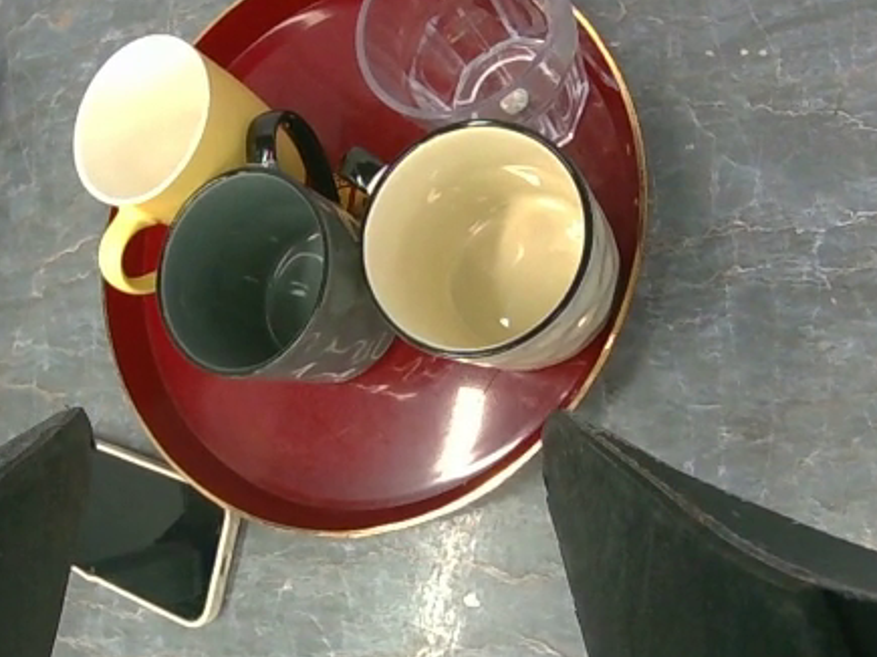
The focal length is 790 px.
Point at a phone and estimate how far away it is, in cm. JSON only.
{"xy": [158, 543], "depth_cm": 43.6}
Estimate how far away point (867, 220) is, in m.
0.303
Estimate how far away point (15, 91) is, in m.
0.577
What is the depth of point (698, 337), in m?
0.327
